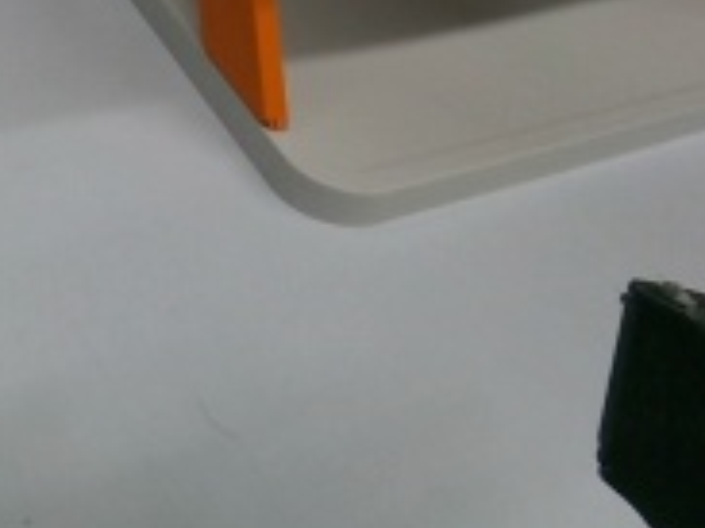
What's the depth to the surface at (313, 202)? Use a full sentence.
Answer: The surface at (313, 202) has a depth from the camera of 8.9 in.
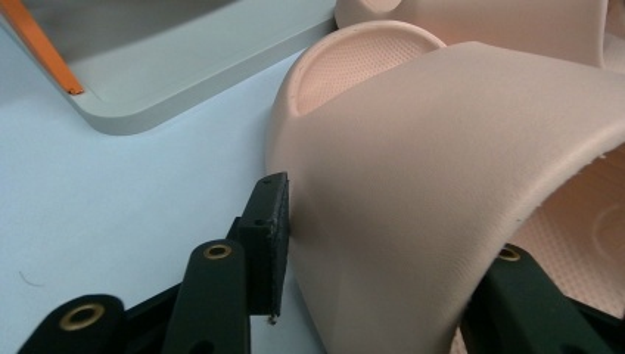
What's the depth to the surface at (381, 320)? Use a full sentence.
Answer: The surface at (381, 320) has a depth from the camera of 2.7 in.
